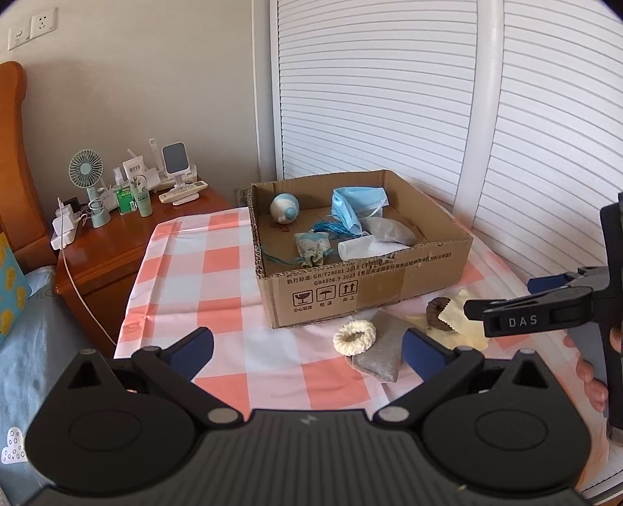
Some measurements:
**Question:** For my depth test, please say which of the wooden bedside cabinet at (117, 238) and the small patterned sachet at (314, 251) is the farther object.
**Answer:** the wooden bedside cabinet

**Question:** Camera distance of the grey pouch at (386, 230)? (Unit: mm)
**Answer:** approximately 382 millimetres

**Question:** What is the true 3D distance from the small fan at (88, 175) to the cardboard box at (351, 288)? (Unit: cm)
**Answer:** approximately 71.7 centimetres

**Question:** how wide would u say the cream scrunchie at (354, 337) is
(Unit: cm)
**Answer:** approximately 4.6 centimetres

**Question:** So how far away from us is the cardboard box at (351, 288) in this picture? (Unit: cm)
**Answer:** approximately 29.8 centimetres

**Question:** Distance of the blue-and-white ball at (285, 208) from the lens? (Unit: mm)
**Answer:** approximately 434 millimetres

